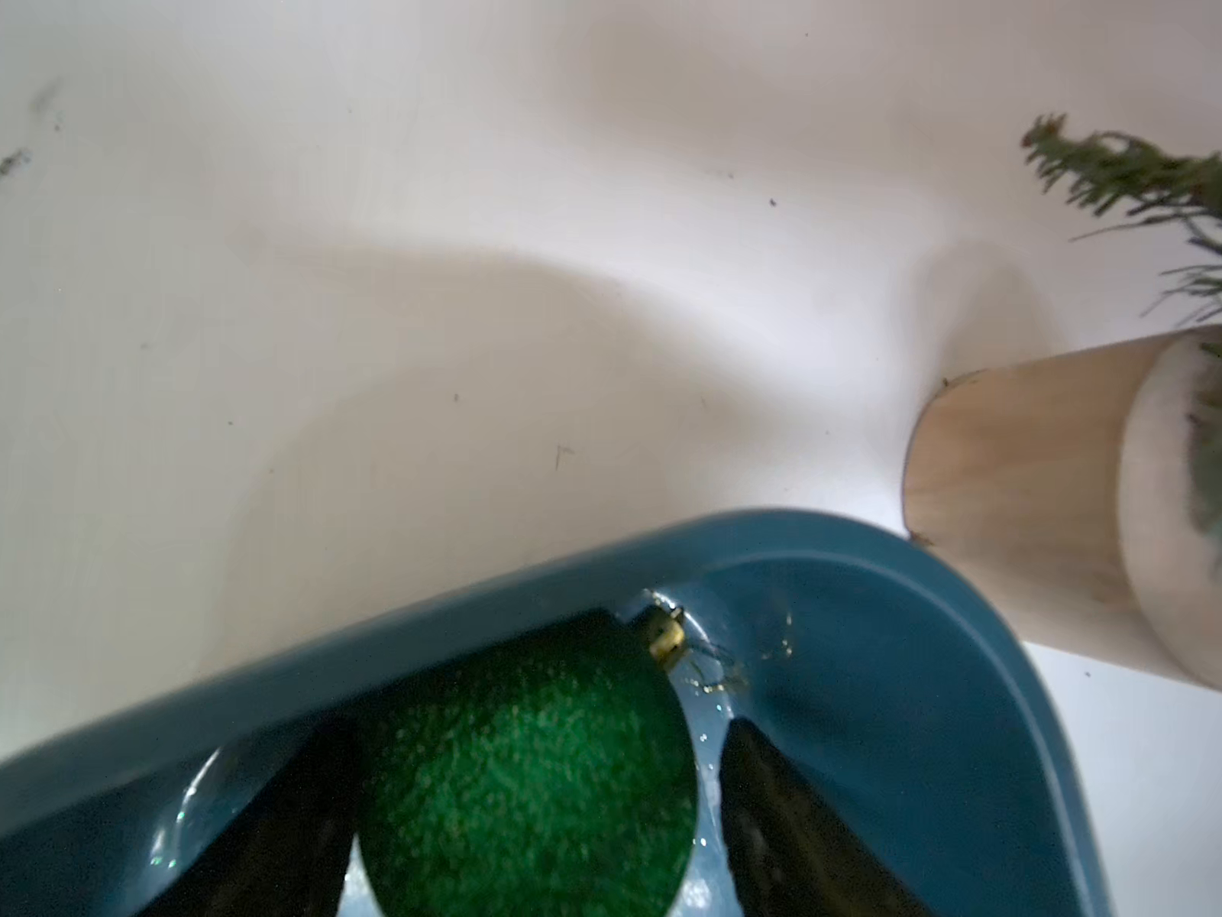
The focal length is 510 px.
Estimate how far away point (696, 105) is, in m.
0.136
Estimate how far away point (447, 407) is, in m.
0.117
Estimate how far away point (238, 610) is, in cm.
10.7
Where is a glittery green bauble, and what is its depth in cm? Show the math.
Pixel: (529, 800)
Endpoints: (370, 764), (693, 764)
Size in pixels = 693 - 370 = 323 px
True size: about 5.4 cm
Depth = focal length * true size / size in pixels = 510 * 5.4 / 323 = 8.5 cm
